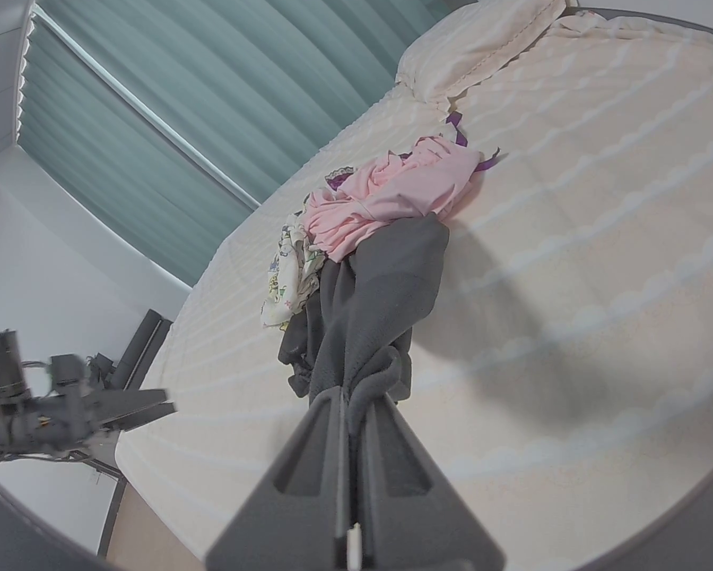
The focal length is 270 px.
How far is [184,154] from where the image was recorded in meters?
1.599

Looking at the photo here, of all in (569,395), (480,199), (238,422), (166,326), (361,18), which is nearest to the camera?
(569,395)

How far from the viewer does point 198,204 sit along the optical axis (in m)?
1.941

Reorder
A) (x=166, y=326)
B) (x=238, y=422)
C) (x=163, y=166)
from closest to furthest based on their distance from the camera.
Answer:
(x=238, y=422), (x=163, y=166), (x=166, y=326)

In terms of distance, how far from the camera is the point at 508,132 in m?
0.332

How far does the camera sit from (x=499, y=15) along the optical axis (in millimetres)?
374

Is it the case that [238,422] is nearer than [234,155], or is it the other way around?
[238,422]

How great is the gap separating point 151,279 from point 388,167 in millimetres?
3016

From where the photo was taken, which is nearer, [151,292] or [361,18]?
[361,18]

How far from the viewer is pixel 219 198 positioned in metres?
1.886

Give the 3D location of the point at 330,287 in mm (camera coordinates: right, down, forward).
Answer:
(-37, 3, 388)

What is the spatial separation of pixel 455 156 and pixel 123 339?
3.119 m

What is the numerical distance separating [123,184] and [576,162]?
9.276 feet

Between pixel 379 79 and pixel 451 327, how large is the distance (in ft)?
4.905

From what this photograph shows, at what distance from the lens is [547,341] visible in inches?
7.25

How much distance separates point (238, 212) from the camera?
198.8 cm

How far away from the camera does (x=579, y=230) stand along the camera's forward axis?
202mm

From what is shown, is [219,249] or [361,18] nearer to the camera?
[361,18]

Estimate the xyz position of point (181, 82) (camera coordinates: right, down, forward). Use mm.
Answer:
(-1080, -1215, 1213)

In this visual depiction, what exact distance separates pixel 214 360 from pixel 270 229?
529 millimetres

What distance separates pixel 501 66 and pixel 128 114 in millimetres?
2257

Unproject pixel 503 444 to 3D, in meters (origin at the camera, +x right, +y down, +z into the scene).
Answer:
(0.102, 0.113, 0.169)

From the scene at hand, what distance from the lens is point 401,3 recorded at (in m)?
0.917
